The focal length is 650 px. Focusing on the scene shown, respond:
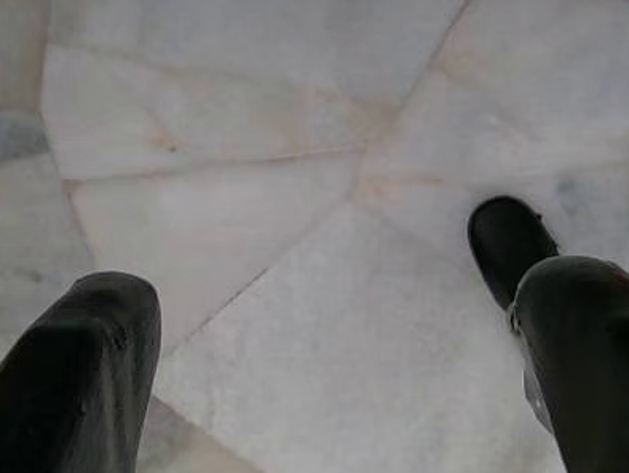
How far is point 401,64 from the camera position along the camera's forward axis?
2.041ft

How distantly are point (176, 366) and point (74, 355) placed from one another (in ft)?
2.19

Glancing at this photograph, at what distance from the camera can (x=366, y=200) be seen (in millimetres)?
645

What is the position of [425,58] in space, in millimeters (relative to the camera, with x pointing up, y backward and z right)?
(167, -617, 105)

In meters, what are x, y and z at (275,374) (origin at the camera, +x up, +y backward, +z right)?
(-0.148, -0.687, -0.041)

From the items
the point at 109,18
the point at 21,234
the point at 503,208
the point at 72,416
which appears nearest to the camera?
the point at 72,416

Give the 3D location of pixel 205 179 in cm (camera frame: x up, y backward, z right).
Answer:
(5.8, -67.3, -11.3)

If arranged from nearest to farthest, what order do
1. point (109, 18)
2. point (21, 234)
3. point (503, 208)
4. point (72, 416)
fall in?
point (72, 416) < point (503, 208) < point (109, 18) < point (21, 234)

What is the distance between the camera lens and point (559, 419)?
90 millimetres

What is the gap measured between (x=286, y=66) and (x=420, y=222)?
20.3 cm

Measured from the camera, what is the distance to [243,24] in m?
0.64

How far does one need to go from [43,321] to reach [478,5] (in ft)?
1.97

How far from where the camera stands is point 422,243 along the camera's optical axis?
25.21 inches

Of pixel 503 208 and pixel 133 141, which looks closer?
pixel 503 208

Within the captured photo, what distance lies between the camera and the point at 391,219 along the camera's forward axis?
0.64 m

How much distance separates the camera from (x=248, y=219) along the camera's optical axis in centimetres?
67.0

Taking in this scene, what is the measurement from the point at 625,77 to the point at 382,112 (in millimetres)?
219

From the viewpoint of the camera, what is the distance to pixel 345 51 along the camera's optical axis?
629 mm

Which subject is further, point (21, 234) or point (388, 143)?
point (21, 234)

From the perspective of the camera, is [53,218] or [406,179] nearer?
[406,179]

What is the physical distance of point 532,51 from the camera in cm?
60.1

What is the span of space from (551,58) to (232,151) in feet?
1.04

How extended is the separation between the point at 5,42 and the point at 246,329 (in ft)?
1.34
